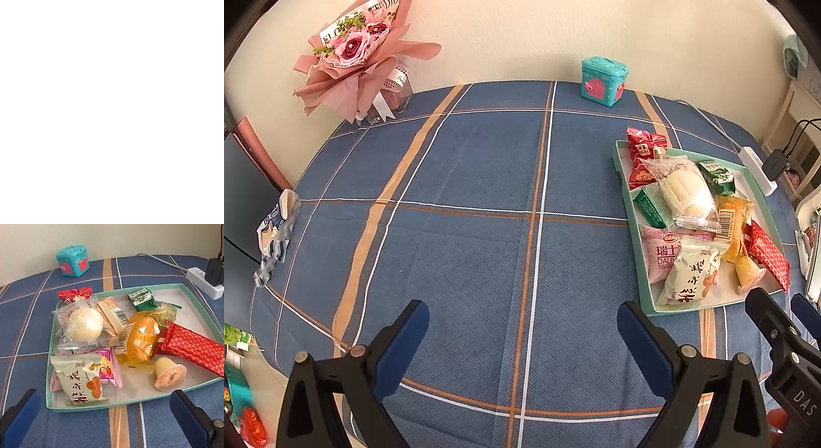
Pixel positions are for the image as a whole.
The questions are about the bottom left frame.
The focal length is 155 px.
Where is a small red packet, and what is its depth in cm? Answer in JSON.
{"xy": [76, 294], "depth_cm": 30.4}
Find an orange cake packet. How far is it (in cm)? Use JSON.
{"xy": [143, 334], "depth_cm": 21.0}
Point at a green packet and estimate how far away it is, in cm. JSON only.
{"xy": [140, 297], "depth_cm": 27.1}
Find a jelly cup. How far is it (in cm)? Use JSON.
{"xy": [169, 375], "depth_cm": 19.0}
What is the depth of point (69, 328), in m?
0.23
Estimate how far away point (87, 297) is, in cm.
29.9
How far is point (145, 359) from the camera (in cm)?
19.8
